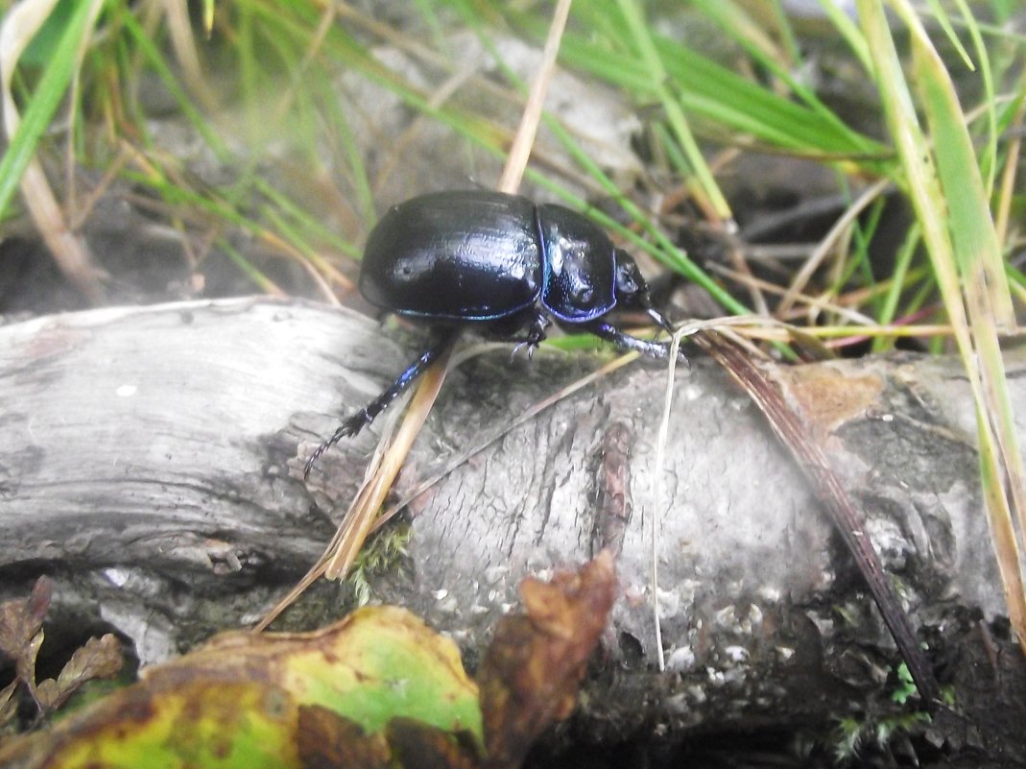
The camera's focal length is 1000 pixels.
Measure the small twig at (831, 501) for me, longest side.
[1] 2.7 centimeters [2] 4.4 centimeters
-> 1
